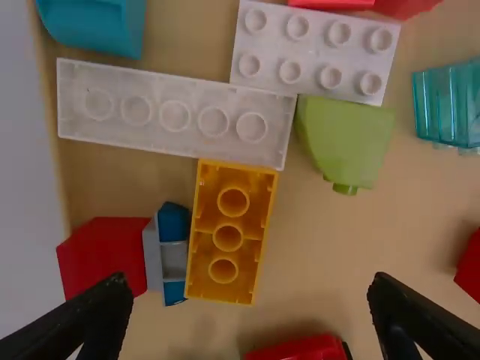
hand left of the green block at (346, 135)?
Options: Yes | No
Yes
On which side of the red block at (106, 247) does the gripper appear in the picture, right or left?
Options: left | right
right
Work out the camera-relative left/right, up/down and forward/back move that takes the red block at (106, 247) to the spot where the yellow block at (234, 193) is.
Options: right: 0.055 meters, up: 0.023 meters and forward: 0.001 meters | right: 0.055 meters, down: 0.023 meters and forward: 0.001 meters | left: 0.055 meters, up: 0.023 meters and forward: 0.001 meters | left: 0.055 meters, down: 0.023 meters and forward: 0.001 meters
right: 0.055 meters, up: 0.023 meters and forward: 0.001 meters
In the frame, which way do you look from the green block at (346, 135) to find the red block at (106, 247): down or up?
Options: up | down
down
